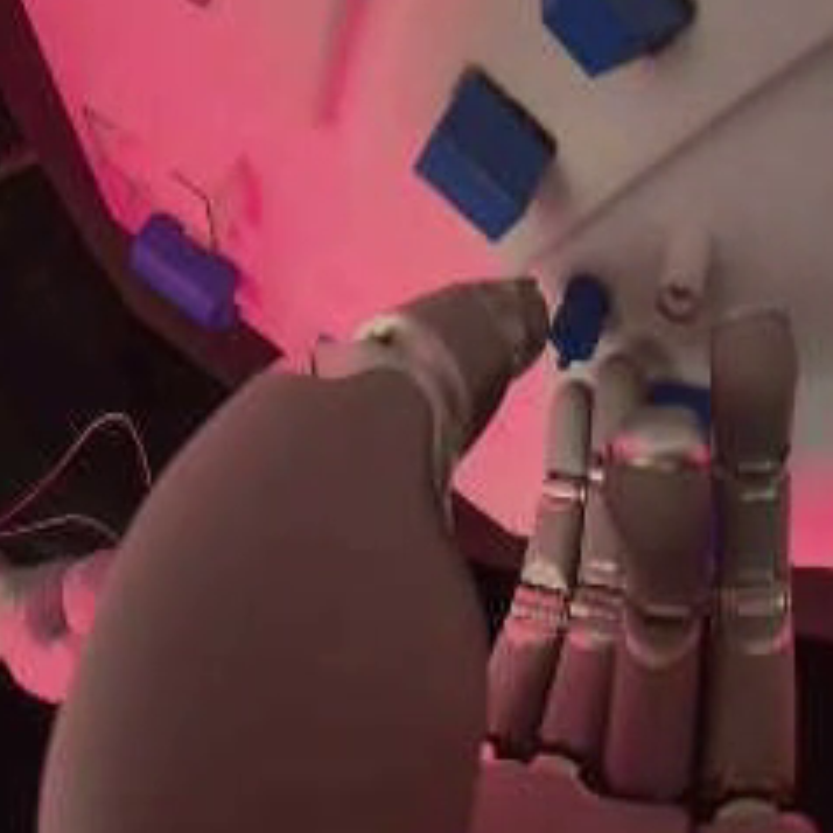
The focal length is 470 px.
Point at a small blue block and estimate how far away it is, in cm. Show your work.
Position in the image: (484, 155)
Edge pixels: (444, 116), (531, 197)
Apparent size = sqrt((531 - 444)^2 + (197 - 116)^2) = 119 px
True size ≈ 2.0 cm
Distance = focal length * true size / apparent size = 470 * 2.0 / 119 = 7.9 cm
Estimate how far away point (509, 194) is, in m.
0.08
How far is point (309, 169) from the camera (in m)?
0.14
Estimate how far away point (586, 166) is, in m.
0.08
